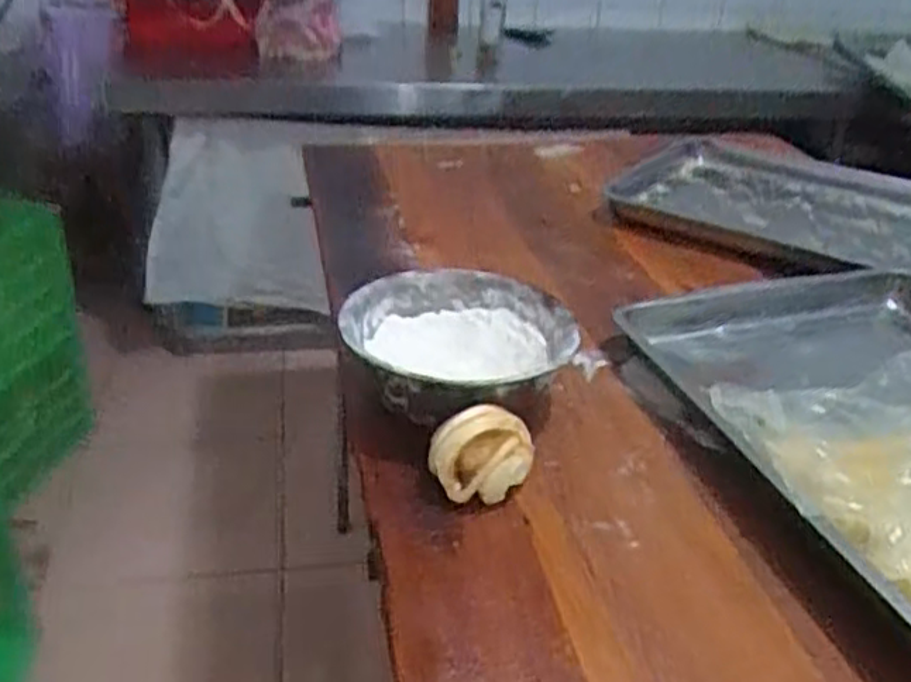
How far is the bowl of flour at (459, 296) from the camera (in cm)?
84.0
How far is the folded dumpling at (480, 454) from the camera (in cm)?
72.0
